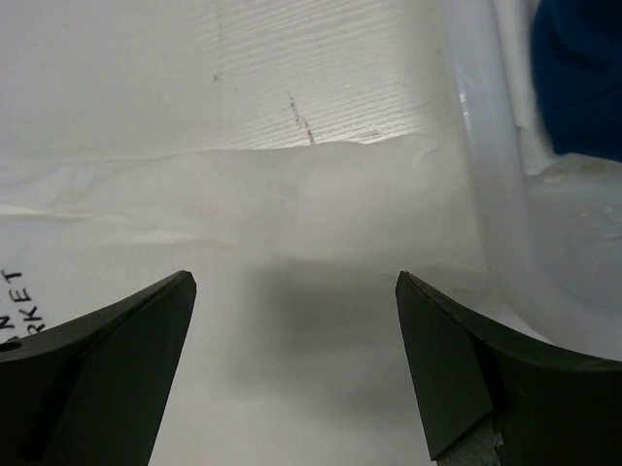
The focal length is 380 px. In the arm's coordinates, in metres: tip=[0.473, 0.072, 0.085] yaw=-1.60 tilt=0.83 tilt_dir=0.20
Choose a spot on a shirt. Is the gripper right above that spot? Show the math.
Shirt: pixel (588, 83)
Going straight down, the gripper lands at: (329, 258)
Error right in the picture: about 0.098 m
Error up in the picture: about 0.071 m
Picture right, in the arm's axes = (cos(yaw), sin(yaw)) = (cos(-1.60), sin(-1.60)) = (-0.029, -1.000)
Picture up, in the arm's axes = (-sin(yaw), cos(yaw)) = (1.000, -0.029)
Move = error right * picture right + error up * picture up = 0.098 * (-0.029, -1.000) + 0.071 * (1.000, -0.029) = (0.068, -0.100) m
Goal = tip + move = (0.473, 0.072) + (0.068, -0.100) = (0.541, -0.028) m
Length of the move = sqrt(0.068^2 + (-0.100)^2) = 0.121 m
Lined up (within 0.02 m)? 0.121 >= 0.02, so no
